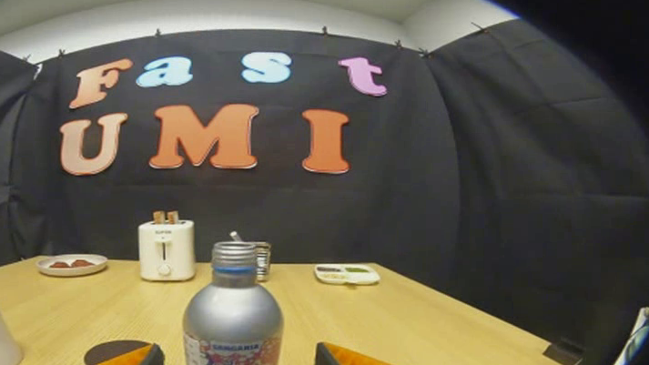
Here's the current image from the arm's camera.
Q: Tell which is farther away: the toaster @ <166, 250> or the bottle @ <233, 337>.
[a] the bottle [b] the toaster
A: b
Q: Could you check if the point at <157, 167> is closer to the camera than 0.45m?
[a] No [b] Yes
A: a
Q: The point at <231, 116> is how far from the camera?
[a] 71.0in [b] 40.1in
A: b
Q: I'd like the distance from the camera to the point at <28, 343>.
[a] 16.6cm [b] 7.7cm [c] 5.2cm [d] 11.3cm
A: a
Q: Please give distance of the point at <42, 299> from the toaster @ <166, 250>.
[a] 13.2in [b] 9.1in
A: a
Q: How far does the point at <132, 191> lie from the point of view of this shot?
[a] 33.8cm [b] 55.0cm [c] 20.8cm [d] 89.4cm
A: d
